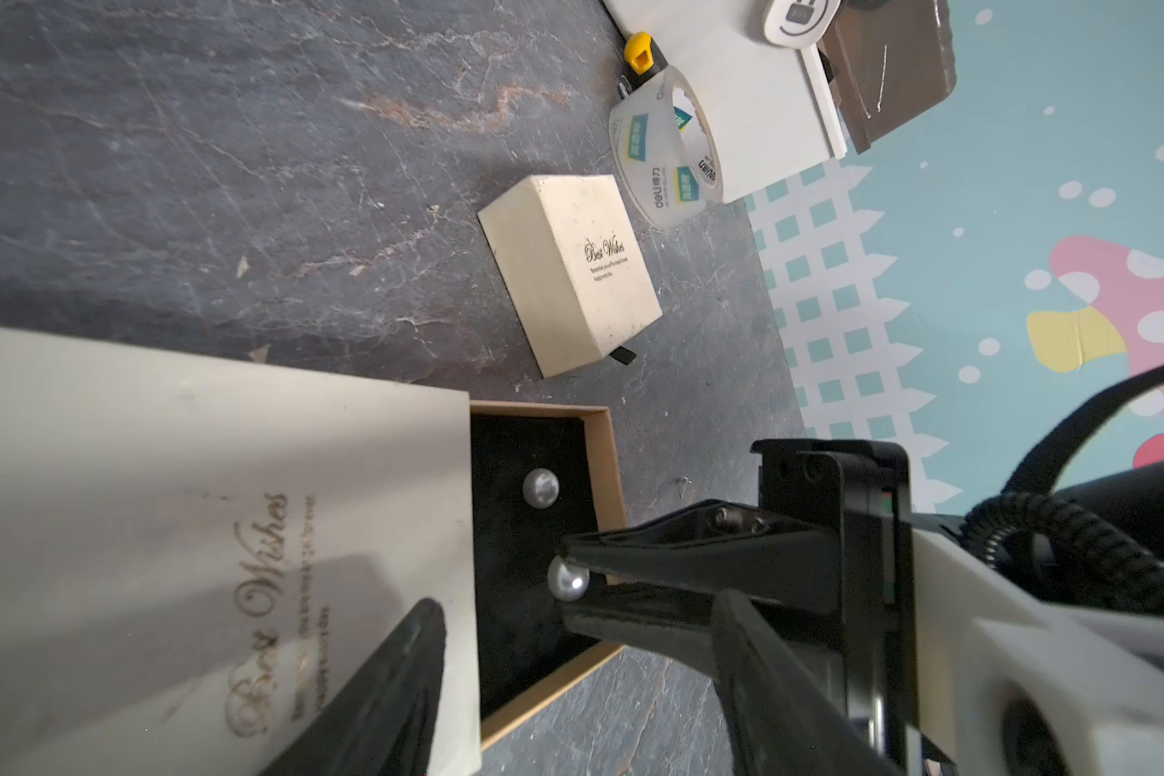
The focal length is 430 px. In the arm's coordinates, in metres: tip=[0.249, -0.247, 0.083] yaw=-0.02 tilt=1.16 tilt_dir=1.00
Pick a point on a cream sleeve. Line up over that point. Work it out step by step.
Cream sleeve: pixel (219, 471)
Spot straight below the gripper: (473, 615)
Gap right in the picture ≈ -0.064 m
Gap up in the picture ≈ 0.026 m
Picture right, in the arm's axes = (cos(yaw), sin(yaw)) = (cos(-0.02), sin(-0.02)) = (1.000, -0.020)
Picture up, in the arm's axes = (-sin(yaw), cos(yaw)) = (0.020, 1.000)
Move = gap right * picture right + gap up * picture up = -0.064 * (1.000, -0.020) + 0.026 * (0.020, 1.000) = (-0.063, 0.027) m
New position = tip + move = (0.249, -0.247) + (-0.063, 0.027) = (0.186, -0.220) m
Distance to move = sqrt((-0.063)^2 + 0.027^2) = 0.069 m
Lined up before moving (within 0.02 m)? 0.069 >= 0.02, so no
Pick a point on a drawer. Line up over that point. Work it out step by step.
Drawer: pixel (612, 471)
Spot straight below the gripper: (473, 615)
Gap right in the picture ≈ 0.071 m
Gap up in the picture ≈ 0.049 m
Picture right, in the arm's axes = (cos(yaw), sin(yaw)) = (cos(-0.02), sin(-0.02)) = (1.000, -0.020)
Picture up, in the arm's axes = (-sin(yaw), cos(yaw)) = (0.020, 1.000)
Move = gap right * picture right + gap up * picture up = 0.071 * (1.000, -0.020) + 0.049 * (0.020, 1.000) = (0.072, 0.048) m
New position = tip + move = (0.249, -0.247) + (0.072, 0.048) = (0.321, -0.199) m
Distance to move = sqrt(0.072^2 + 0.048^2) = 0.087 m
Lined up before moving (within 0.02 m)? 0.087 >= 0.02, so no
